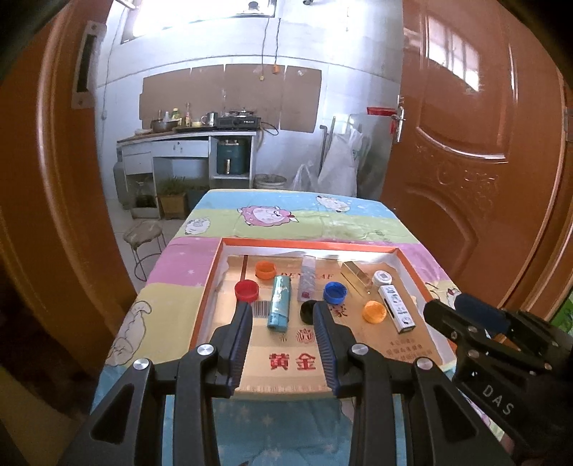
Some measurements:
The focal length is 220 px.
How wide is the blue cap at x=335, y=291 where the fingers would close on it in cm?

3.1 centimetres, roughly.

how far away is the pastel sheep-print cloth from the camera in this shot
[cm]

It's roughly 14.2 centimetres from the lens.

